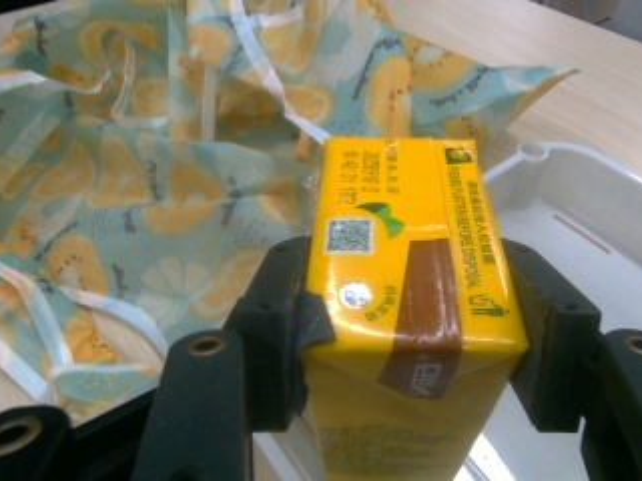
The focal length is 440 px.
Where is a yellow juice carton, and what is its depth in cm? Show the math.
Pixel: (408, 275)
Endpoints: (328, 308), (516, 308)
Size in the image = 516 - 328 = 188 px
Real size ~ 3.3 cm
Depth = focal length * real size / size in the image = 440 * 3.3 / 188 = 7.7 cm
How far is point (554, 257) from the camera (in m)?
0.23
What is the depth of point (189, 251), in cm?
19.9
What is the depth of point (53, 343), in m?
0.20
